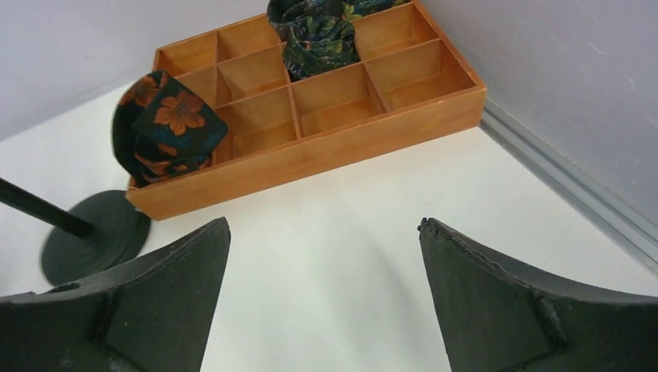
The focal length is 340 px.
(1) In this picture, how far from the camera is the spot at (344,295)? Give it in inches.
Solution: 10.4 in, roughly.
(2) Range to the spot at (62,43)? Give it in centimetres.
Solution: Somewhere near 45.6 cm.
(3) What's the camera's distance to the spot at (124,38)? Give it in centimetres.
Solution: Looks like 48.3 cm.
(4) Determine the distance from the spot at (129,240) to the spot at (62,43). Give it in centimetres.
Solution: Just about 32.9 cm.
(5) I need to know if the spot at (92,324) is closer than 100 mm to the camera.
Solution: Yep.
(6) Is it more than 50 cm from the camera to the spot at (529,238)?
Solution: Nope.
